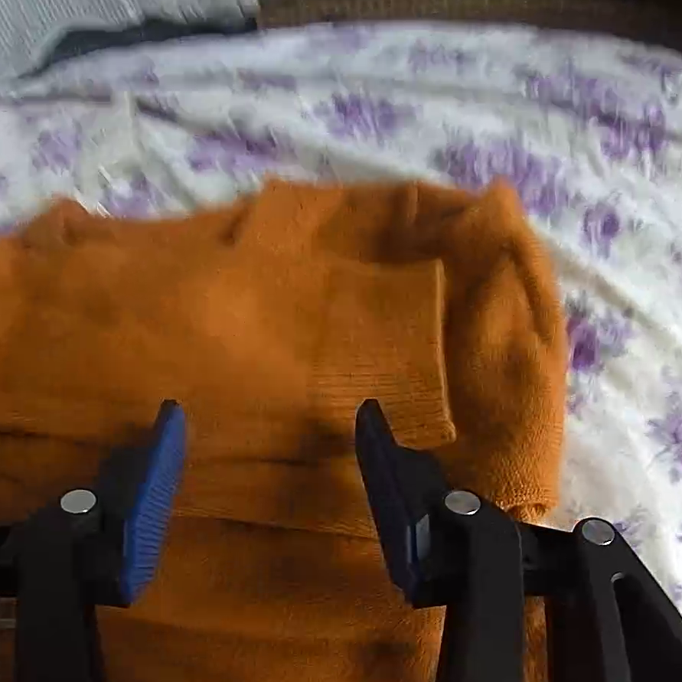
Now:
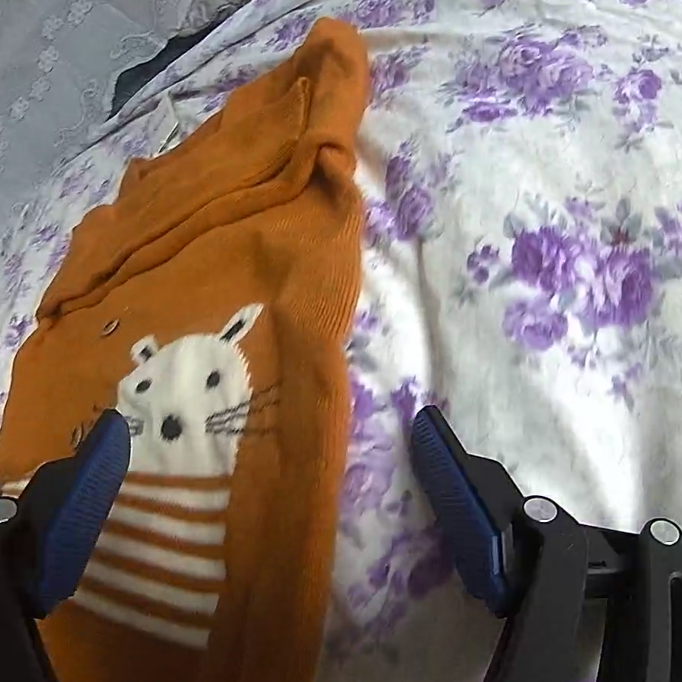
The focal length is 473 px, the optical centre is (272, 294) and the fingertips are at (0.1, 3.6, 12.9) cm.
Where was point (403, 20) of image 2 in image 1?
[566, 225]
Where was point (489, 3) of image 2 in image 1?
out of view
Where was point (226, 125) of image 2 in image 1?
[250, 249]
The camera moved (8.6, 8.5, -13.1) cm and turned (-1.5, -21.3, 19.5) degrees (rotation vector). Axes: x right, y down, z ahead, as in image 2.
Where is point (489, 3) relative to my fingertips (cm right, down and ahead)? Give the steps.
Match in image 1: out of view, so can't triangulate
Depth by eye ≈ 19.4 cm
Right of the camera ≈ 11.4 cm
Down from the camera ≈ -15.3 cm
Offset = (right, down, depth) - fingertips = (11.4, -15.3, 19.4) - (0.1, 3.6, 12.9) = (11.3, -18.9, 6.5) cm
Would closing now pinch that exact spot? no
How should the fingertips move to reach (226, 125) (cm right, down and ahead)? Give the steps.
Match in image 1: (250, 249)
Lens distortion: small
With the camera's turn undone = (250, 249) rotated by (1.5, 21.3, -19.5) degrees = (411, 214)
Shift in x = 411 - 226 = 185 px
Pixels from centre = 411 - 272 = 139 px
Depth = (focal length × move right - pixels from centre × move ahead) / shift = (473 × 8.6 - 139 × (-13.1)) / 185 = (4067.8 - (-1820.9)) / 185 = 5888.7 / 185 = 31.8 cm
Right of the camera ≈ -3.3 cm
Down from the camera ≈ -11.9 cm
Offset = (right, down, depth) - fingertips = (-3.3, -11.9, 31.8) - (0.1, 3.6, 12.9) = (-3.4, -15.5, 18.9) cm
Would closing now pinch that exact spot? no
